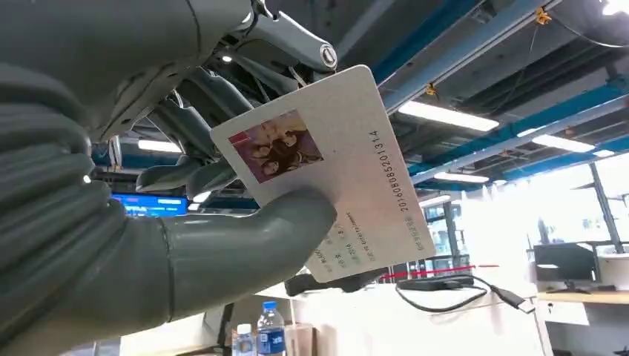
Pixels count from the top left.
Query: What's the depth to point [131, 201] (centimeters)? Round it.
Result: 478 cm.
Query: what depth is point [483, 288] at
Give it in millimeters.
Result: 407 mm.
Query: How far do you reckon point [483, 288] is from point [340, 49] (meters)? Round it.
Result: 2.54 m.
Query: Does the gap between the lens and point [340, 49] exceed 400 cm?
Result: No.
